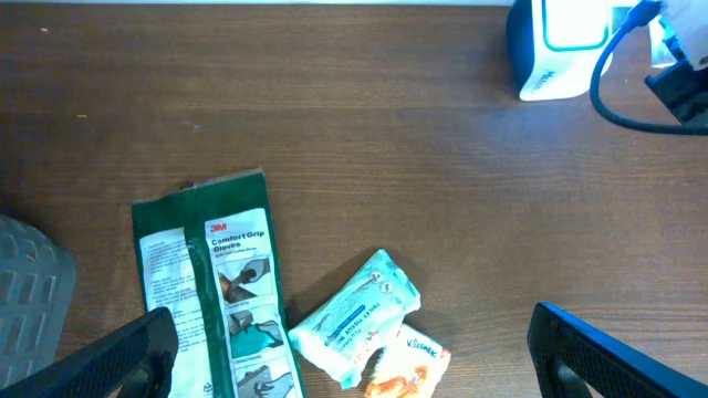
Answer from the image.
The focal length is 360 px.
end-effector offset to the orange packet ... Right 52 millimeters, down 207 millimeters, forward 154 millimeters.
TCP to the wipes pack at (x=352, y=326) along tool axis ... 166 millimeters.
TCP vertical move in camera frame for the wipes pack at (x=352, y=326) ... Down.
